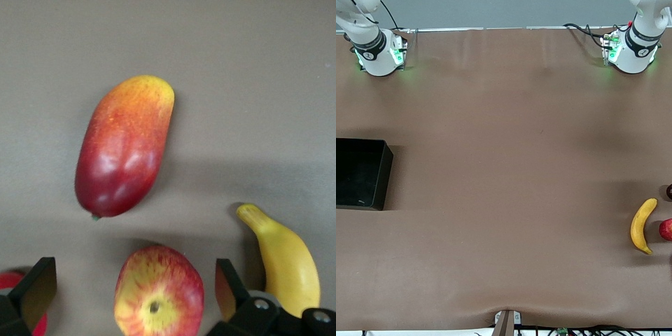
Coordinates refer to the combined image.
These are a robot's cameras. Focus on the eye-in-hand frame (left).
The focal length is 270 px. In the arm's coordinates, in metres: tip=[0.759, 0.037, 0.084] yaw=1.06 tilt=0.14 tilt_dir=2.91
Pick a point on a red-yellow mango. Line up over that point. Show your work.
Red-yellow mango: at (124, 147)
Spot straight below the gripper: (141, 254)
Error right in the image ≈ -0.010 m
Error up in the image ≈ 0.081 m
Image right, in the arm's axes = (cos(yaw), sin(yaw)) = (cos(1.06), sin(1.06)) = (0.489, 0.872)
Image up, in the arm's axes = (-sin(yaw), cos(yaw)) = (-0.872, 0.489)
Move = error right × image right + error up × image up = -0.010 × (0.489, 0.872) + 0.081 × (-0.872, 0.489) = (-0.076, 0.031) m
New position = tip + move = (0.759, 0.037) + (-0.076, 0.031) = (0.683, 0.068) m
Length of the move = √((-0.076)² + 0.031²) = 0.082 m
Lined up before moving (within 0.02 m)? 0.082 ≥ 0.02, so no
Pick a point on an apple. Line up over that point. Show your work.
Apple: at (159, 290)
Spot straight below the gripper: (141, 254)
Error right in the image ≈ 0.013 m
Error up in the image ≈ -0.020 m
Image right, in the arm's axes = (cos(yaw), sin(yaw)) = (cos(1.06), sin(1.06)) = (0.489, 0.872)
Image up, in the arm's axes = (-sin(yaw), cos(yaw)) = (-0.872, 0.489)
Move = error right × image right + error up × image up = 0.013 × (0.489, 0.872) + (-0.020) × (-0.872, 0.489) = (0.024, 0.002) m
New position = tip + move = (0.759, 0.037) + (0.024, 0.002) = (0.783, 0.039) m
Length of the move = √(0.024² + 0.002²) = 0.024 m
Lined up before moving (within 0.02 m)? 0.024 ≥ 0.02, so no
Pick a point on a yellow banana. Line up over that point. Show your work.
Yellow banana: at (283, 262)
Spot straight below the gripper: (141, 254)
Error right in the image ≈ 0.112 m
Error up in the image ≈ -0.011 m
Image right, in the arm's axes = (cos(yaw), sin(yaw)) = (cos(1.06), sin(1.06)) = (0.489, 0.872)
Image up, in the arm's axes = (-sin(yaw), cos(yaw)) = (-0.872, 0.489)
Move = error right × image right + error up × image up = 0.112 × (0.489, 0.872) + (-0.011) × (-0.872, 0.489) = (0.064, 0.092) m
New position = tip + move = (0.759, 0.037) + (0.064, 0.092) = (0.823, 0.129) m
Length of the move = √(0.064² + 0.092²) = 0.112 m
Lined up before moving (within 0.02 m)? 0.112 ≥ 0.02, so no
